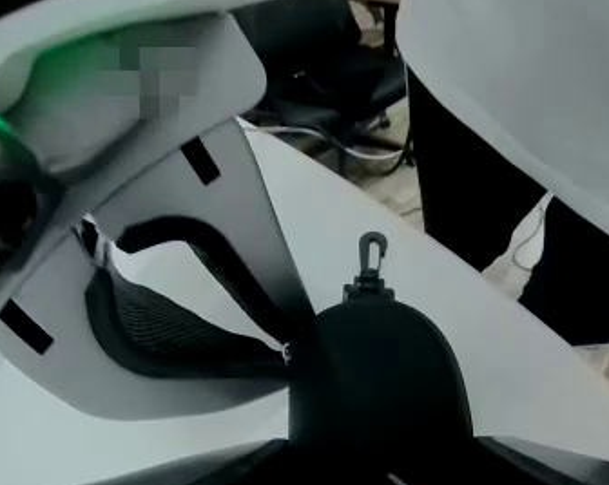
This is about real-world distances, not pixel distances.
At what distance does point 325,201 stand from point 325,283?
0.059 meters

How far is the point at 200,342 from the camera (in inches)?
3.92

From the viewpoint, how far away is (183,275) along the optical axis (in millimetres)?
197

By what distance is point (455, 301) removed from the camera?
4.85 inches

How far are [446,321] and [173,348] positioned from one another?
0.121m

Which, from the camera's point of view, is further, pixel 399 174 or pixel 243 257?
pixel 399 174

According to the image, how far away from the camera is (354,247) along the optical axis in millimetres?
161

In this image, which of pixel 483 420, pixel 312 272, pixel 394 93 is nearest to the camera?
pixel 483 420

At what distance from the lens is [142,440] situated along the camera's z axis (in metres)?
0.142

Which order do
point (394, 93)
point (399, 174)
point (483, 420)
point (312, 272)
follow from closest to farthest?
point (483, 420) → point (312, 272) → point (394, 93) → point (399, 174)

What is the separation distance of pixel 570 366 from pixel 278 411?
15.3cm

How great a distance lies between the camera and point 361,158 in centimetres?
129.7

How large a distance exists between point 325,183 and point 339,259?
0.206 ft

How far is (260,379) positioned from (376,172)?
1.282m

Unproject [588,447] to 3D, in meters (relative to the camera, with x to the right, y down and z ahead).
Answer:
(0.126, 0.089, 0.058)

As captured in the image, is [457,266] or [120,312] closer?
[120,312]

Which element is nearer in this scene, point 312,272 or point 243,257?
point 243,257

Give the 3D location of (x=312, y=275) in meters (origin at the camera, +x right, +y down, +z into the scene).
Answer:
(0.004, 0.019, 0.160)

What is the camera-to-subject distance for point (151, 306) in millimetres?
100

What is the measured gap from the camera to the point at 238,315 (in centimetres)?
16.6

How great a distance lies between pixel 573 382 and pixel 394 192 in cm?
119.3

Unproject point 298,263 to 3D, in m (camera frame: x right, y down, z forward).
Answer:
(-0.004, 0.012, 0.167)

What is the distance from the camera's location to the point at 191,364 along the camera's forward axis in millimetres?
87
